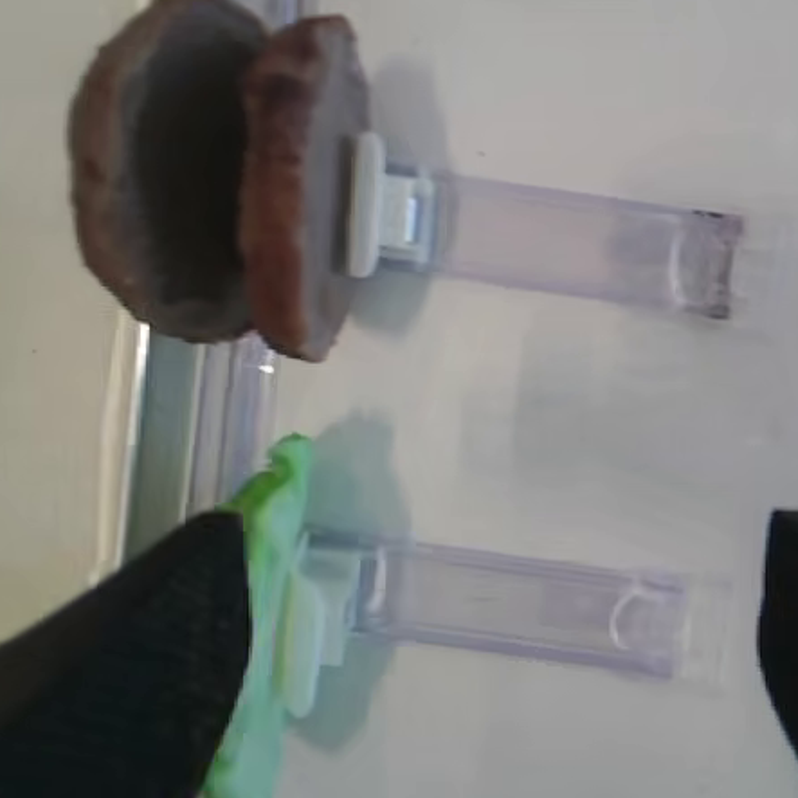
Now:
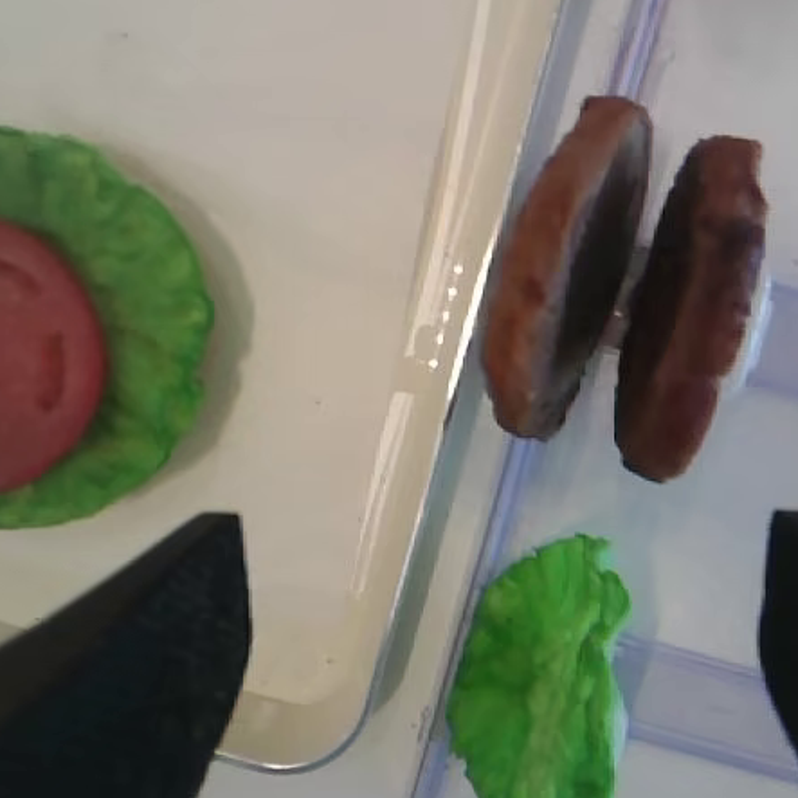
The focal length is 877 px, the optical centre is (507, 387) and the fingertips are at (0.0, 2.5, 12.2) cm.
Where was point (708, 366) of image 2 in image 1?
[275, 221]
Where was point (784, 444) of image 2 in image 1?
[491, 331]
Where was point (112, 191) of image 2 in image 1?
out of view
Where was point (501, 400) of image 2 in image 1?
[110, 291]
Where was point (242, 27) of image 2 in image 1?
out of view
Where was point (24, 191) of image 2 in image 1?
out of view
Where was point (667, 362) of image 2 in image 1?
[244, 228]
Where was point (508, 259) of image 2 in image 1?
[73, 145]
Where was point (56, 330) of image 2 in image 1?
out of view
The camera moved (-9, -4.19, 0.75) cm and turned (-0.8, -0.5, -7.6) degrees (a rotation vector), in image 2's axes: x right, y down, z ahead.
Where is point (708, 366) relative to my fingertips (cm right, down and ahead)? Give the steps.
In image 1: (275, 221)
Lens distortion: small
Without the rotation = (275, 221) rotated by (0.8, 0.5, 7.6) degrees = (307, 180)
Parallax in x = 307 − 708 = -401 px
Pixels from centre = 307 − 507 = -200 px
Depth = (focal length × move right − pixels from centre × move ahead) / parallax = (877 × (-9) − (-200) × 0.75) / (-401) = (-7893 − (-150)) / (-401) = -7743 / (-401) = 19.3 cm
Right of the camera = (x − centre x) × depth / focal length = (708 − 507) × 19.3 / 877 = 4.4 cm
Down from the camera = (y − centre y) × depth / focal length = (366 − 387) × 19.3 / 877 = -0.5 cm
From the fingertips = (right, down, depth) − fingertips = (4.4, -0.5, 19.3) − (0.0, 2.5, 12.2) = (4.4, -3.0, 7.1) cm
Is that point where the fingertips would close? no
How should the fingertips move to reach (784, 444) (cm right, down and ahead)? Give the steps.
In image 1: (491, 331)
Lens distortion: small
Without the rotation = (491, 331) rotated by (0.8, 0.5, 7.6) degrees = (507, 318)
Parallax in x = 507 − 784 = -277 px
Pixels from centre = 507 − 507 = 0 px
Depth = (focal length × move right − pixels from centre × move ahead) / parallax = (877 × (-9) − 0 × 0.75) / (-277) = (-7893 − 0) / (-277) = -7893 / (-277) = 28.5 cm
Right of the camera = (x − centre x) × depth / focal length = (784 − 507) × 28.5 / 877 = 9.0 cm
Down from the camera = (y − centre y) × depth / focal length = (444 − 387) × 28.5 / 877 = 1.9 cm
From the fingertips = (right, down, depth) − fingertips = (9.0, 1.9, 28.5) − (0.0, 2.5, 12.2) = (9.0, -0.6, 16.3) cm
Is that point where the fingertips would close? no
